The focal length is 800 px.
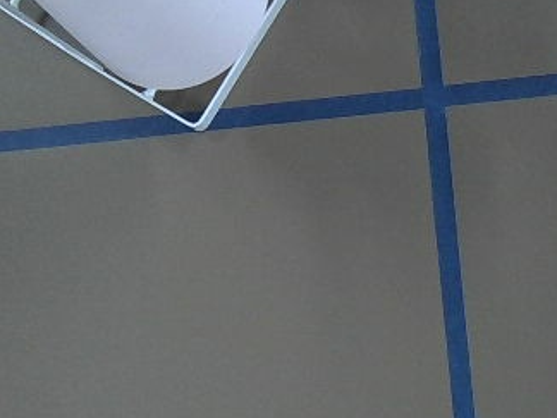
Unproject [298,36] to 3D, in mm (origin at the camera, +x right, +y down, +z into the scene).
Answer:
(10, -82, 385)

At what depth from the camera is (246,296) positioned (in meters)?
0.381

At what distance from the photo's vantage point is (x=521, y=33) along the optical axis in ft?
1.222

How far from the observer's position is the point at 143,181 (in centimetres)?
38.9

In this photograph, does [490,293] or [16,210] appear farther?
[16,210]

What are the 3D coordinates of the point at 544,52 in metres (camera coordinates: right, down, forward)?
(0.124, -0.073, 0.371)

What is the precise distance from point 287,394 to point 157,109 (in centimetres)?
15.0

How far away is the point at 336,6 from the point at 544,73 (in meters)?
0.103

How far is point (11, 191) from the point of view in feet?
1.301

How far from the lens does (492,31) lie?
0.374 m

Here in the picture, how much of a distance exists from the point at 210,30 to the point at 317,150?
4.73 inches

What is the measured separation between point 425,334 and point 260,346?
0.257ft

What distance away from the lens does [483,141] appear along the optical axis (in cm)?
37.2

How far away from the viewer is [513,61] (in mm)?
372

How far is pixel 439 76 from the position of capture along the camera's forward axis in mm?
376

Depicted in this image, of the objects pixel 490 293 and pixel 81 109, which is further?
pixel 81 109

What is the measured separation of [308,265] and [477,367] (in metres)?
0.092

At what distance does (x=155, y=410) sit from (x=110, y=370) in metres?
0.029

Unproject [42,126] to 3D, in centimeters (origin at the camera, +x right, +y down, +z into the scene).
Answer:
(-11.4, -4.0, 39.7)

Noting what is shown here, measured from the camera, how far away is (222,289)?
38.2 cm
